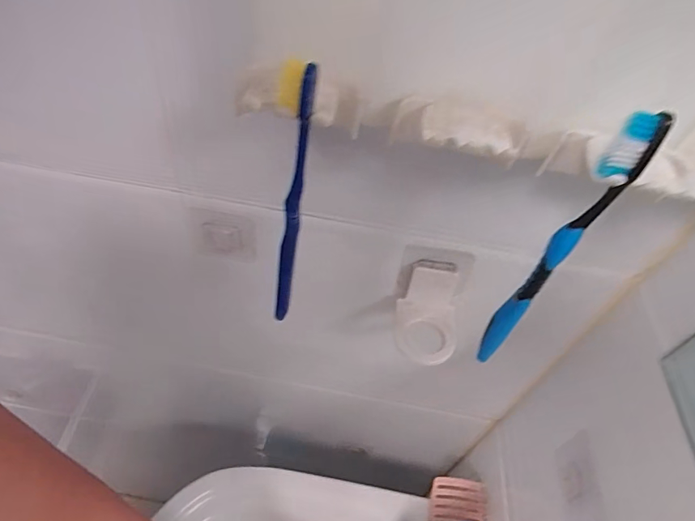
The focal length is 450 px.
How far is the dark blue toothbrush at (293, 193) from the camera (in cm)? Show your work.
Edges: (311, 61), (280, 322)
Physical span across the line of sight ≈ 14.5 cm
Span in the image = √((311 - 280)² + (322 - 61)²) = 263 px
Distance = focal length · physical span / span in the image = 450 · 14.5 / 263 = 24.8 cm
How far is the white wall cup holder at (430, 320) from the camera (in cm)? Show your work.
Edges: (429, 261), (423, 366)
Physical span across the line of sight ≈ 9.1 cm
Span in the image = √((429 - 423)² + (366 - 261)²) = 105 px
Distance = focal length · physical span / span in the image = 450 · 9.1 / 105 = 39.0 cm
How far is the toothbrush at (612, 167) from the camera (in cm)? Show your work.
Edges: (659, 113), (481, 363)
Physical span across the line of sight ≈ 16.6 cm
Span in the image = √((659 - 481)² + (363 - 113)²) = 307 px
Distance = focal length · physical span / span in the image = 450 · 16.6 / 307 = 24.3 cm
